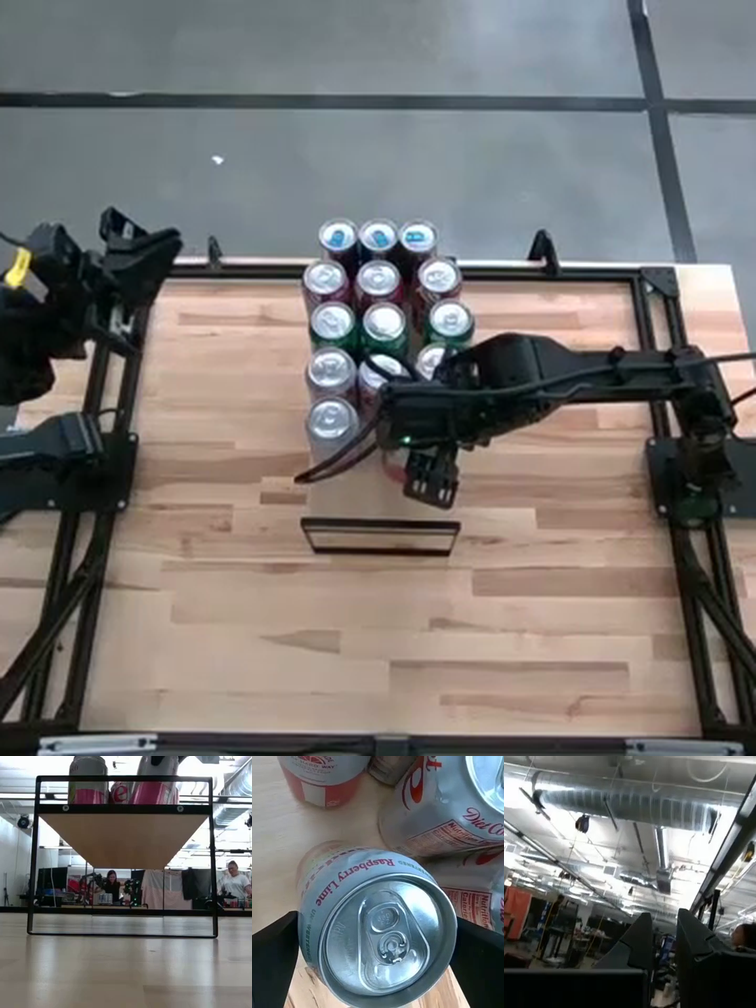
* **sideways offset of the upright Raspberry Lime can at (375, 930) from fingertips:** 0.003 metres left.
